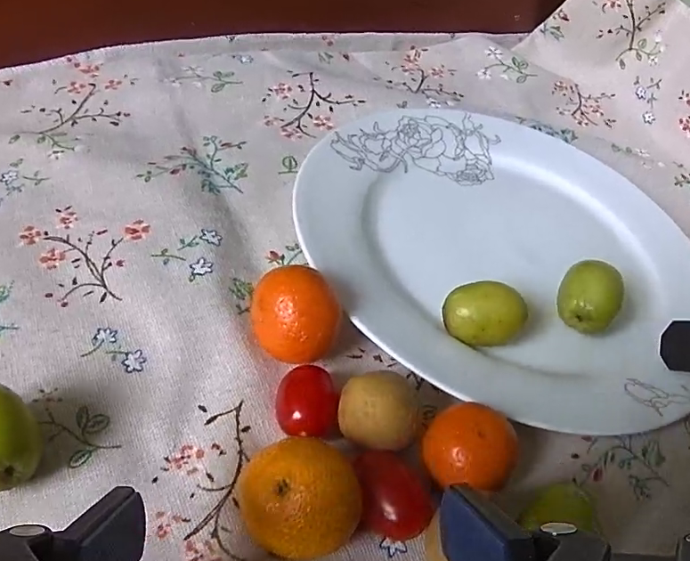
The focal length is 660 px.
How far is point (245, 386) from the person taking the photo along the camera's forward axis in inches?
8.64

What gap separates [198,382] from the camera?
0.715 feet

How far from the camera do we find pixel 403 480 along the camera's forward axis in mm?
186

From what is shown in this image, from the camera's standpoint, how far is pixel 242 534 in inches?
7.17

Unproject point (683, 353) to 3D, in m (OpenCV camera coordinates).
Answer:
(0.127, 0.025, 0.224)

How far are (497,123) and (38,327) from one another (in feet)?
0.860

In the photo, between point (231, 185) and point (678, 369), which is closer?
point (678, 369)

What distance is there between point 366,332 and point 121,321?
8.8 cm

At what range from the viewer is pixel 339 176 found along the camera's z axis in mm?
296

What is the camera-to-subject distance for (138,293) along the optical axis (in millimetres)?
240

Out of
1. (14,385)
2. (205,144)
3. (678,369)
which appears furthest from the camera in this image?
(205,144)

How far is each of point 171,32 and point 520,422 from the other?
0.289 metres

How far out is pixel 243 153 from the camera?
1.037ft

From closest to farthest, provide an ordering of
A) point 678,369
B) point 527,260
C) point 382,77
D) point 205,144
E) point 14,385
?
point 14,385 < point 678,369 < point 527,260 < point 205,144 < point 382,77

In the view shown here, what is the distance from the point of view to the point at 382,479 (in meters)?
0.185

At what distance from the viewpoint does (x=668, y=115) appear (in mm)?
407

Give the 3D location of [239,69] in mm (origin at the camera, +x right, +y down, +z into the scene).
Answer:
(-57, -119, 358)

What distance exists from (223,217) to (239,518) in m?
0.137

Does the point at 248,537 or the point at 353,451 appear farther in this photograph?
the point at 353,451

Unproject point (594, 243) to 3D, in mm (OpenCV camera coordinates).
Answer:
(125, -20, 316)

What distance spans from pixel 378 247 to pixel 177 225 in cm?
8.3

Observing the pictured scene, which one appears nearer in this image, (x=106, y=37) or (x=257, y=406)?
(x=257, y=406)

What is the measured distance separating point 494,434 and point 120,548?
0.390 ft
